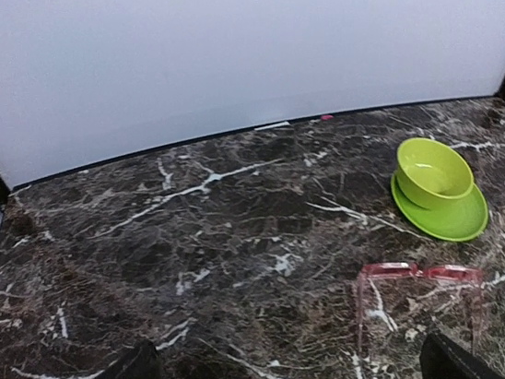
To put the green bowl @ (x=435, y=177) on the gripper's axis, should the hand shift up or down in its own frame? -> Down
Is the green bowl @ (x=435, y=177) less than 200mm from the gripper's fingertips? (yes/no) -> No
